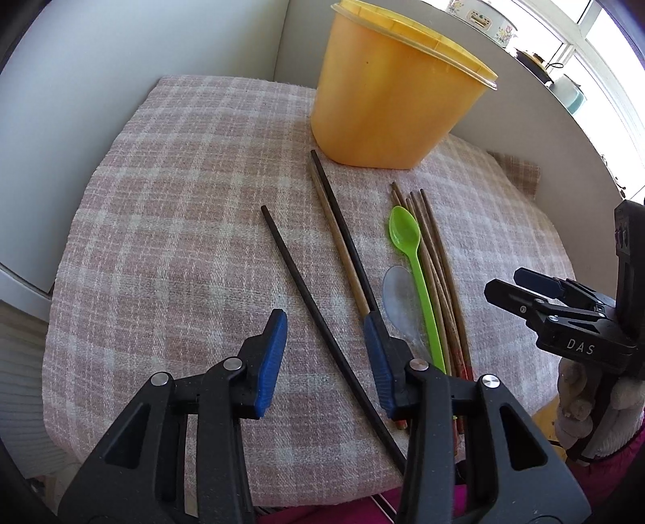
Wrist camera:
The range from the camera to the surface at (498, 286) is fifteen centimetres.
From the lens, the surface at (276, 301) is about fifteen centimetres away.
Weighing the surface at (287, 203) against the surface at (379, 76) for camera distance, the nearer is the surface at (379, 76).
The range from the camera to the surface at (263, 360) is eight centimetres.
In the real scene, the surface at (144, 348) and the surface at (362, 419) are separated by fourteen centimetres, point to point.
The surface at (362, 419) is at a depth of thirteen centimetres.
